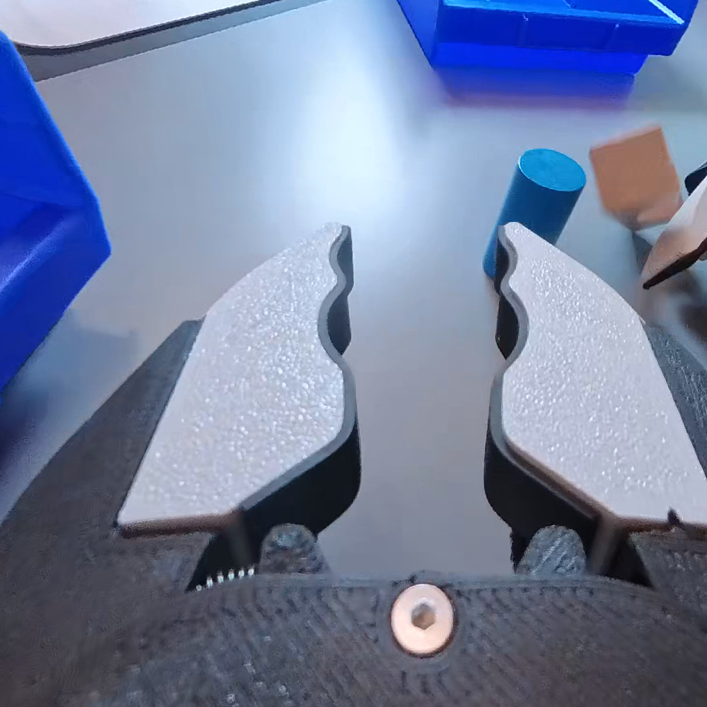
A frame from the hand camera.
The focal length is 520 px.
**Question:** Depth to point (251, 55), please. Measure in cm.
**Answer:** 33.7

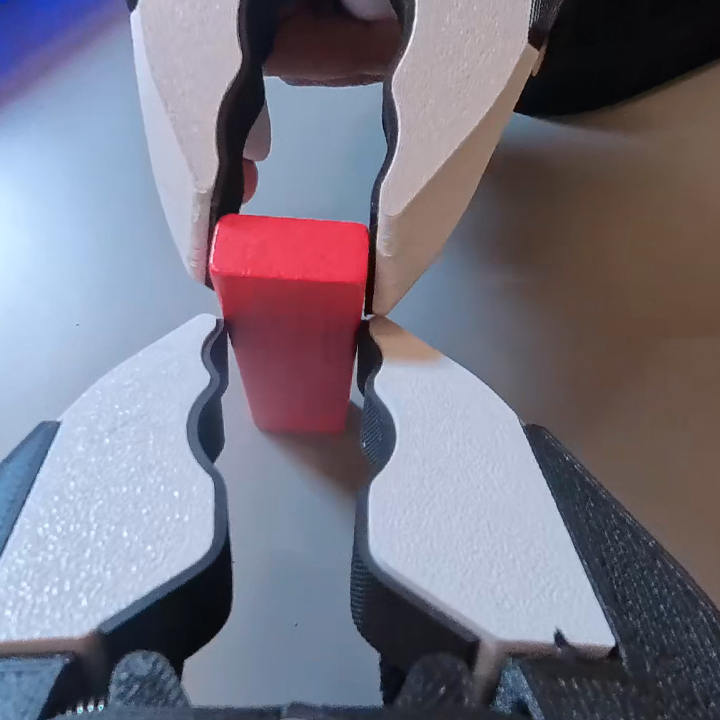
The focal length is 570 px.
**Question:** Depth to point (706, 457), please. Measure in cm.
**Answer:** 19.5

